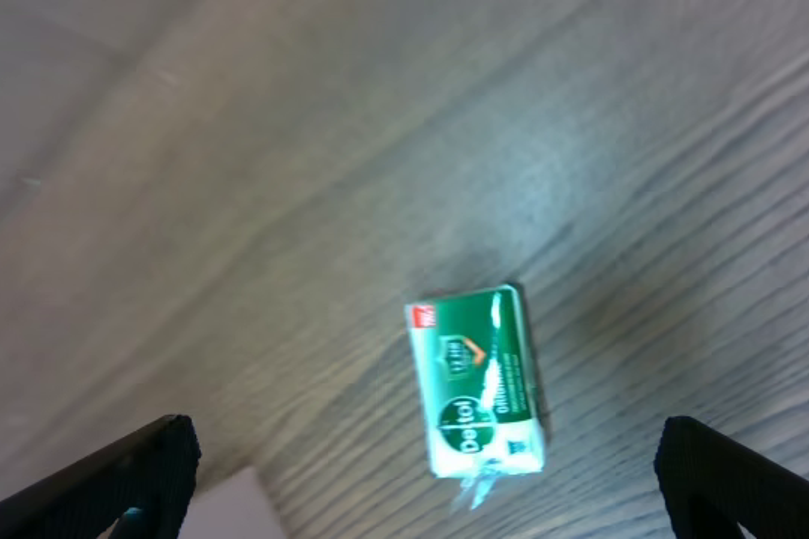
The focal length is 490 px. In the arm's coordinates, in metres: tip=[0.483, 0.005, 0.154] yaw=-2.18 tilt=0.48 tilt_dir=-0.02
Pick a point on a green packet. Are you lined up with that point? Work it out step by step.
Green packet: at (469, 327)
Going straight down, the gripper lands at: (502, 332)
Offset right in the picture: about -0.016 m
Offset up in the picture: about 0.002 m
Picture right, in the arm's axes = (cos(yaw), sin(yaw)) = (cos(-2.18), sin(-2.18)) = (-0.572, -0.820)
Picture up, in the arm's axes = (-sin(yaw), cos(yaw)) = (0.820, -0.572)
Move = offset right * picture right + offset up * picture up = -0.016 * (-0.572, -0.820) + 0.002 * (0.820, -0.572) = (0.011, 0.012) m
Target = tip + move = (0.483, 0.005) + (0.011, 0.012) = (0.494, 0.017) m
Length of the move = sqrt(0.011^2 + 0.012^2) = 0.016 m
Lined up (within 0.02 m)? 0.016 < 0.02, so yes
